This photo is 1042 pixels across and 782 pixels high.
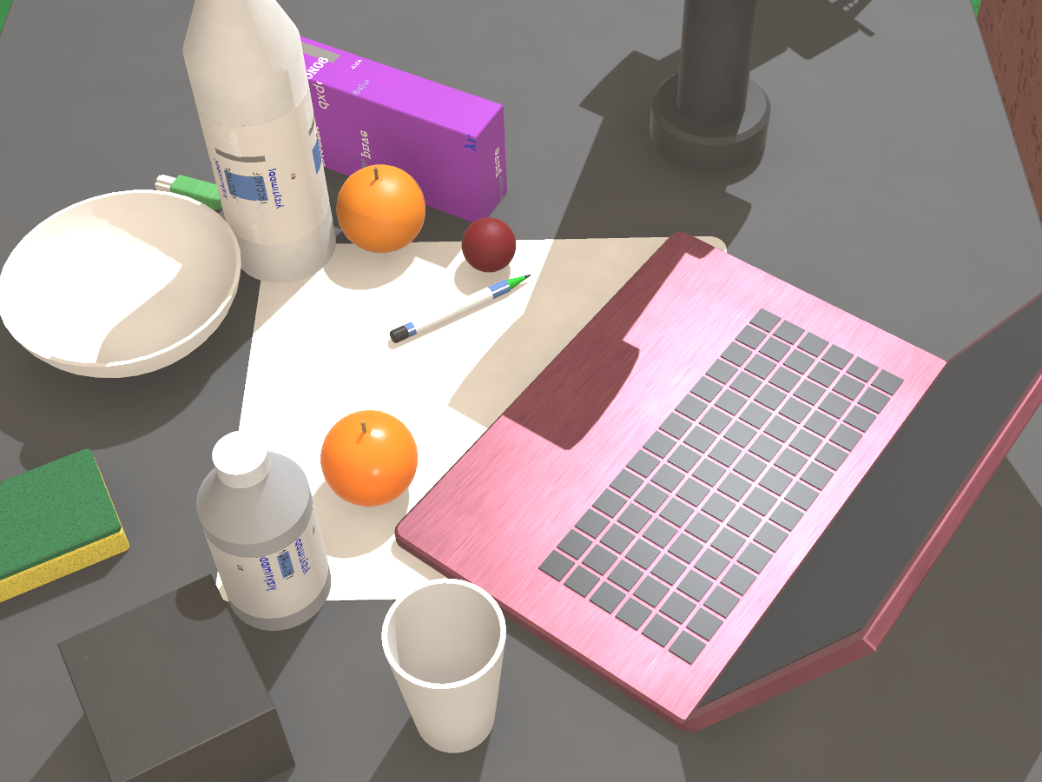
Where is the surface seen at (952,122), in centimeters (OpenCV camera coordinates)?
(34.4, -21.4, 114.2)

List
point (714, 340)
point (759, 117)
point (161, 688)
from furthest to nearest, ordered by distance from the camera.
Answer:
point (759, 117) → point (714, 340) → point (161, 688)

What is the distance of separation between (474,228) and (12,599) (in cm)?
39.9

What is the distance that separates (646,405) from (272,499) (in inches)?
11.02

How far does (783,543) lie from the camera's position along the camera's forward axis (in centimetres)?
88.5

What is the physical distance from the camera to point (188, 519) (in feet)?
3.026

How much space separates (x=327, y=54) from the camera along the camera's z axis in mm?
1076

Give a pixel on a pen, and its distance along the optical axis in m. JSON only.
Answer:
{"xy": [454, 308], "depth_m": 1.018}

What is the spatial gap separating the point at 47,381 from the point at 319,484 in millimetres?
218

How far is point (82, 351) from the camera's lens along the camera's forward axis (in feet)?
3.302

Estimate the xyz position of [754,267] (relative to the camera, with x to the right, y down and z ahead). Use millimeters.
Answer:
(168, -89, 1031)

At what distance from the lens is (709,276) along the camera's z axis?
1.027 metres

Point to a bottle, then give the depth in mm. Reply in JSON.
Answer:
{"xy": [263, 533], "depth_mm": 793}

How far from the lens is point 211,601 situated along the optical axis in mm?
798

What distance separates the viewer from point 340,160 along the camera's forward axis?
1110 mm

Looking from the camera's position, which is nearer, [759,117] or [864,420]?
[864,420]

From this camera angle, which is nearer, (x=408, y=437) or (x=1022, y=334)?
(x=1022, y=334)

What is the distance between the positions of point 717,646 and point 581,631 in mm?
81

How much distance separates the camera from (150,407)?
98.1cm
